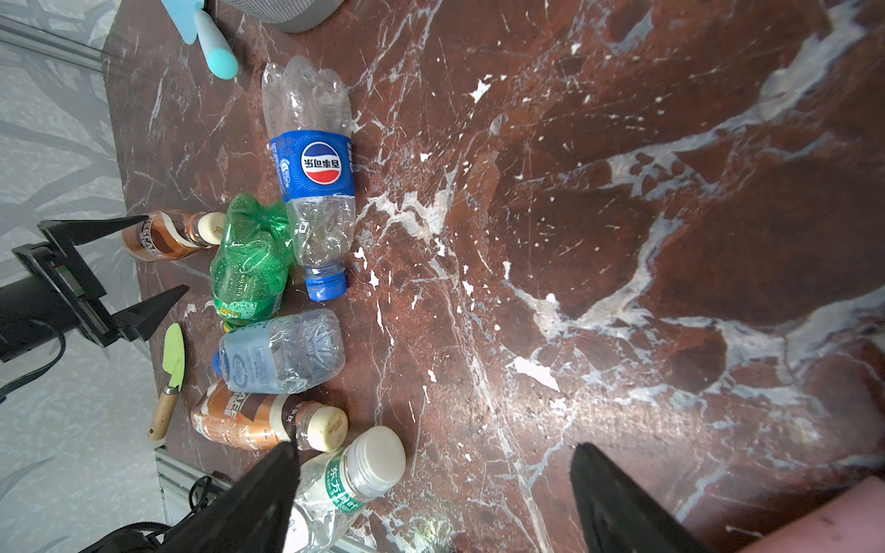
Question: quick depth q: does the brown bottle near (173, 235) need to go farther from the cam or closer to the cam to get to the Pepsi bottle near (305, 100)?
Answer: closer

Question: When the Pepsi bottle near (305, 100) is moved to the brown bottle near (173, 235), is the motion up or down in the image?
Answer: down

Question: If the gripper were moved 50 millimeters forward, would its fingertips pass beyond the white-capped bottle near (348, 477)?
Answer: no

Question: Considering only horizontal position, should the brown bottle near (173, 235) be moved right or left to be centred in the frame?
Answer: right

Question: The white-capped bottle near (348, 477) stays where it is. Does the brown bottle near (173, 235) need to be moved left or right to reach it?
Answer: right

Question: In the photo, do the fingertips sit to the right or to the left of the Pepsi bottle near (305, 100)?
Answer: right

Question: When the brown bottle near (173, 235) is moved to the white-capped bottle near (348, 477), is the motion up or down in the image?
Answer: down

